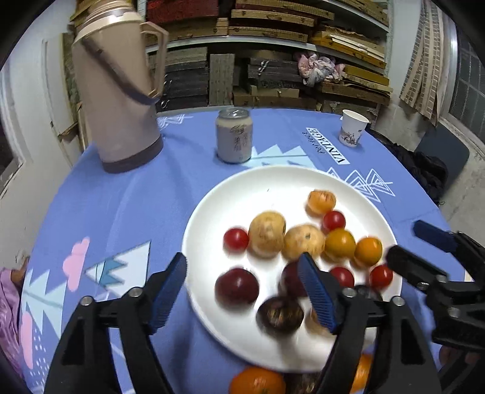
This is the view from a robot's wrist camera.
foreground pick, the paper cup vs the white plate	white plate
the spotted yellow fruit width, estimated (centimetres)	3.6
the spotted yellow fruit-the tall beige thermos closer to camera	spotted yellow fruit
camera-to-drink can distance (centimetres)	29.0
